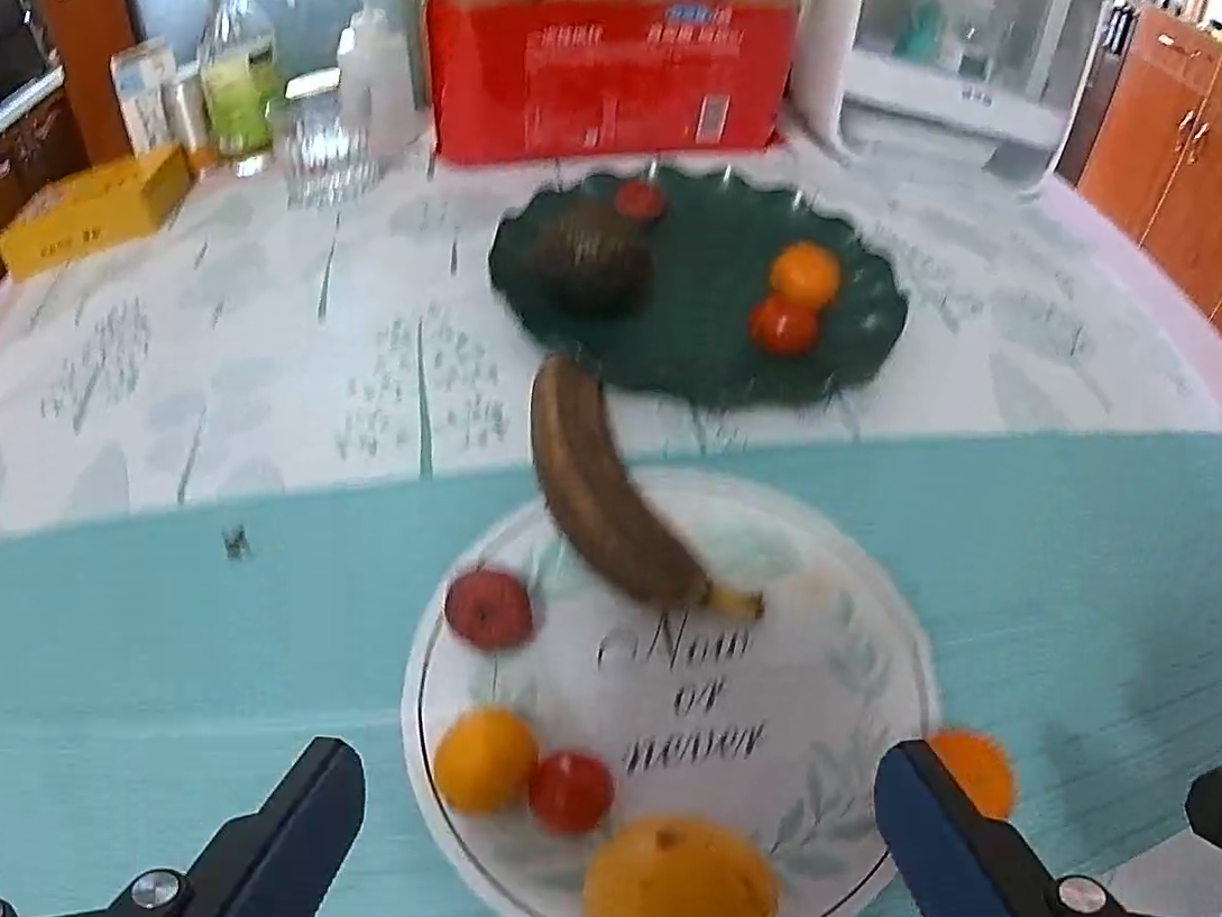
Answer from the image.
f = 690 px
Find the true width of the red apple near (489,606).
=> 31 mm
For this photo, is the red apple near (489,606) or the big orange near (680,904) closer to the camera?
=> the big orange
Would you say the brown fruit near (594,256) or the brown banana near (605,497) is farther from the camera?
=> the brown fruit
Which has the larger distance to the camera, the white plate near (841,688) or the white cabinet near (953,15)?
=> the white cabinet
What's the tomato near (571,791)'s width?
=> 27 mm
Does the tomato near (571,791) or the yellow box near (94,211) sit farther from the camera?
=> the yellow box
